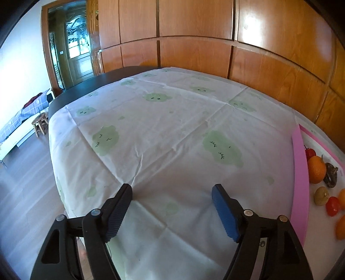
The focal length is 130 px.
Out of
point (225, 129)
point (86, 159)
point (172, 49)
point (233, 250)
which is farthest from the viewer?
point (172, 49)

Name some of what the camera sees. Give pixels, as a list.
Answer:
- tray [300, 172]

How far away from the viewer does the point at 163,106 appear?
23.9cm

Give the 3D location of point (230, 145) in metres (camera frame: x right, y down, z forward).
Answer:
(0.078, -0.006, 0.163)

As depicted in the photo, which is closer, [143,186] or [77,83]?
[143,186]

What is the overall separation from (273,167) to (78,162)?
0.26 metres

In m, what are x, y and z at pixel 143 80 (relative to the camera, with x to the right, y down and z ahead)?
(-0.087, -0.221, 0.375)

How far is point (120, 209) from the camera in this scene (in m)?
0.08

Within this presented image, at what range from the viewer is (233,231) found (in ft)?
0.21

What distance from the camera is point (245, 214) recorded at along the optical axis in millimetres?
68

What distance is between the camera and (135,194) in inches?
4.57

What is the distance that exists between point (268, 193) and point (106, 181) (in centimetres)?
17.5

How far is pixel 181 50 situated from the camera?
0.47 m

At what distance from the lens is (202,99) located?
260mm

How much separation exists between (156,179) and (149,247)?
66mm

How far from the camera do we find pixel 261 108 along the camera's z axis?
248 millimetres

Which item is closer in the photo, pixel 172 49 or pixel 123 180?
pixel 123 180

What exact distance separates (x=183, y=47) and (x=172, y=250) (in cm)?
65.2
